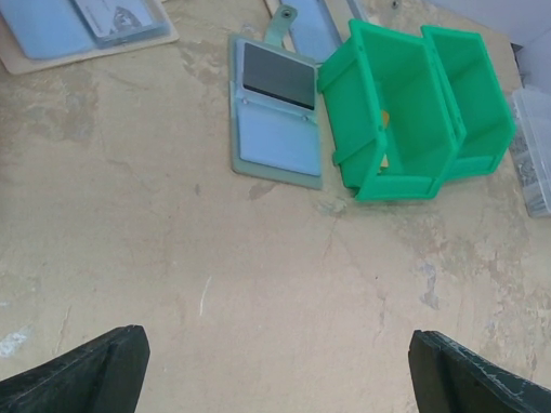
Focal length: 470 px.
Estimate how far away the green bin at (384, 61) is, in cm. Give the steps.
Physical size ≈ 13.4 cm
Edge pixels: (331, 121), (444, 98)
Size in pixels = √((444 − 331)² + (121 − 98)²) = 115 px
Distance from the camera = focal length × physical size / size in pixels = 470 × 13.4 / 115 = 54.8 cm
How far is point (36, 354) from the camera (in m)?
0.33
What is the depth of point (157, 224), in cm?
39.8
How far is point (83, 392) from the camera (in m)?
0.10
